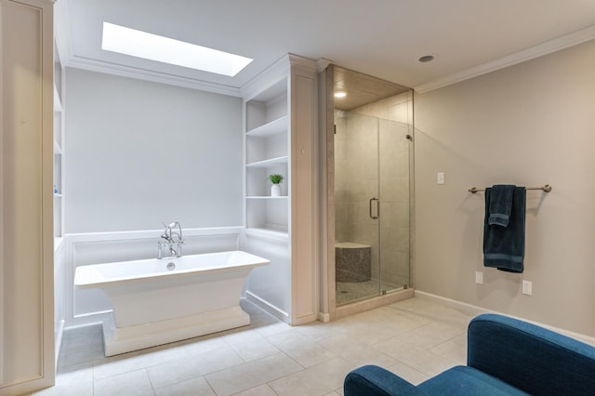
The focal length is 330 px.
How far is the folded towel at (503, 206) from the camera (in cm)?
293.6
